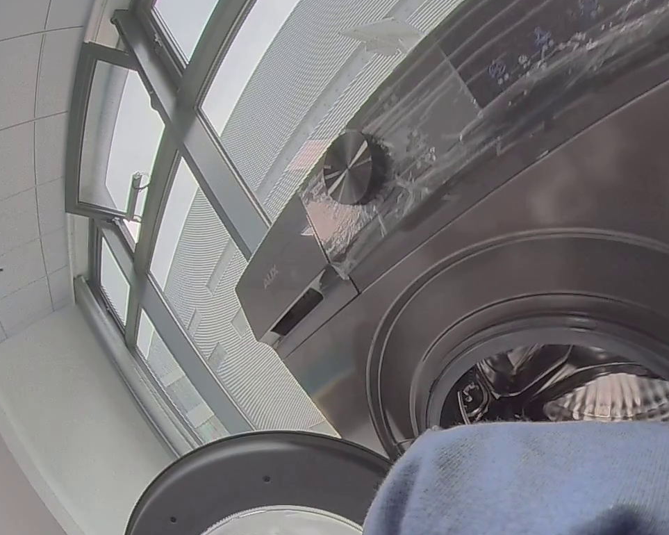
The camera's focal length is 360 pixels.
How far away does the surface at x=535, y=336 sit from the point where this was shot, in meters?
0.240 m
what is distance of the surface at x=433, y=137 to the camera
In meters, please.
0.246 m
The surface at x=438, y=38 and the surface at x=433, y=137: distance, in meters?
0.072 m
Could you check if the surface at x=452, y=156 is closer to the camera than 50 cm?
yep
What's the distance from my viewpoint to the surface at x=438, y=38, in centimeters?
23.5 cm
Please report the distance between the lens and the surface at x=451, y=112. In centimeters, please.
23.2 cm
